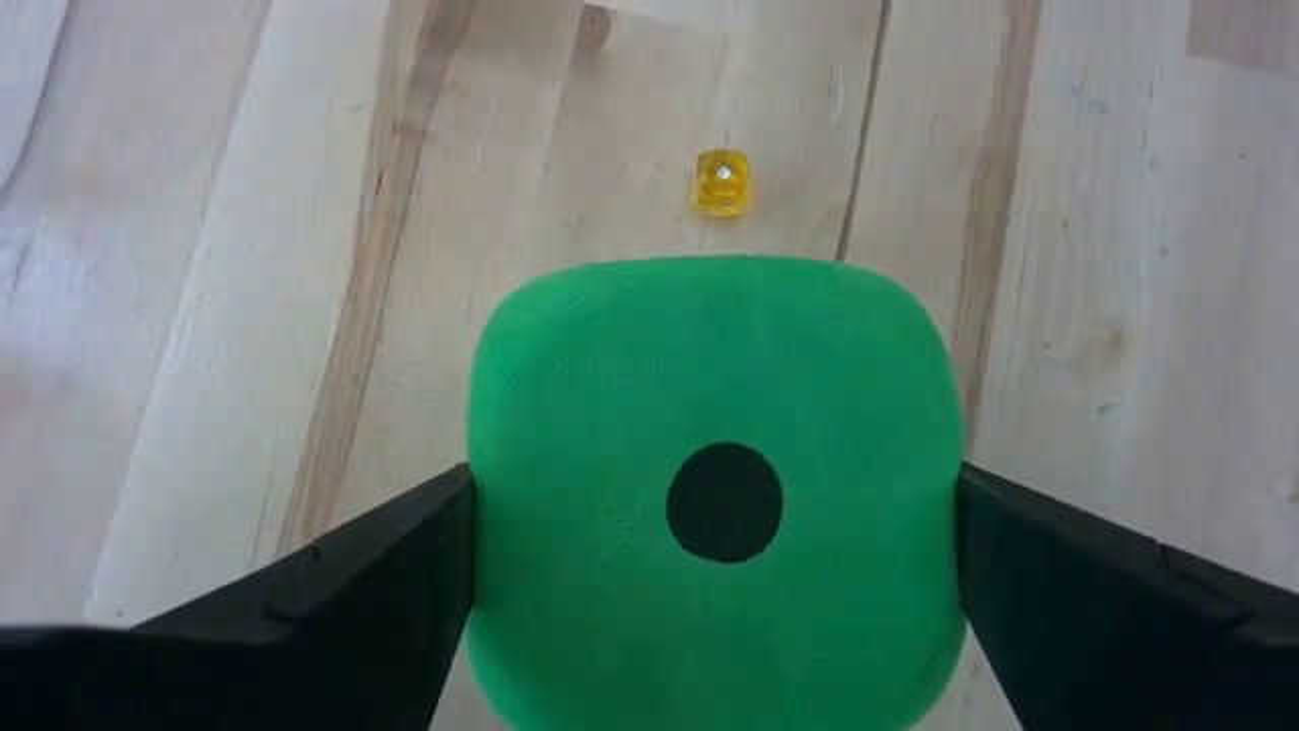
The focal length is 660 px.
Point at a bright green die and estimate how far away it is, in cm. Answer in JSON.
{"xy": [715, 417], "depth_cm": 9.7}
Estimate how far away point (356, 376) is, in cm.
17.6
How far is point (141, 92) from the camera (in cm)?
18.3
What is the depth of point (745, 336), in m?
0.10
